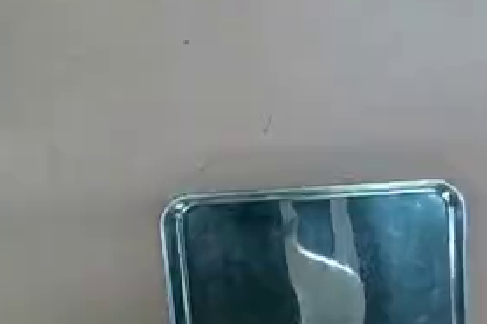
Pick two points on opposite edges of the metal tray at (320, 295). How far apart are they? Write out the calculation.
Actual size ≈ 26.6 cm
Edge pixels: (170, 305), (464, 290)
Size in the image = √((464 - 170)² + (305 - 290)²) = 294 px
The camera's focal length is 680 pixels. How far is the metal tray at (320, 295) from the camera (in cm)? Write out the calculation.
Distance = focal length × actual size / size in the image = 680 × 26.6 / 294 = 61.5 cm
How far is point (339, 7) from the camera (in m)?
0.572
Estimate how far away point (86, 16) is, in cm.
57.5
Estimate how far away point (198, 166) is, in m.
0.596
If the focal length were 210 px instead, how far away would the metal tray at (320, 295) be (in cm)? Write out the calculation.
Distance = focal length × actual size / size in the image = 210 × 26.6 / 294 = 19.0 cm
